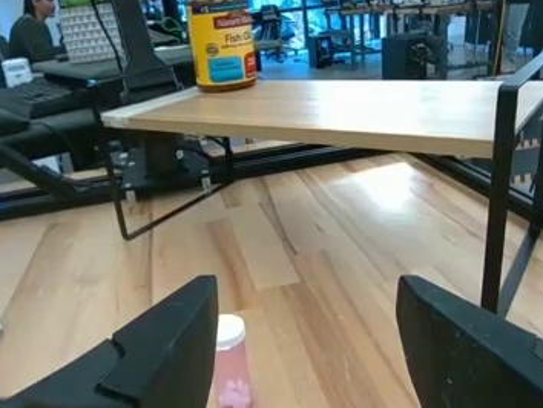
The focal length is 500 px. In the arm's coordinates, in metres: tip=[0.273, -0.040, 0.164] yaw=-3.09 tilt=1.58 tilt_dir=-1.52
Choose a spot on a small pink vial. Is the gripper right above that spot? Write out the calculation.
Small pink vial: pixel (227, 364)
Spot straight below the gripper: below the picture
Gap right in the picture ≈ -0.046 m
Gap up in the picture ≈ 0.151 m
Picture right, in the arm's axes = (cos(yaw), sin(yaw)) = (cos(-3.09), sin(-3.09)) = (-0.999, -0.052)
Picture up, in the arm's axes = (-sin(yaw), cos(yaw)) = (0.052, -0.999)
Move = gap right * picture right + gap up * picture up = -0.046 * (-0.999, -0.052) + 0.151 * (0.052, -0.999) = (0.054, -0.148) m
Target = tip + move = (0.273, -0.040) + (0.054, -0.148) = (0.327, -0.188) m
Length of the move = sqrt(0.054^2 + (-0.148)^2) = 0.158 m
Lined up (within 0.02 m)? 0.158 >= 0.02, so no
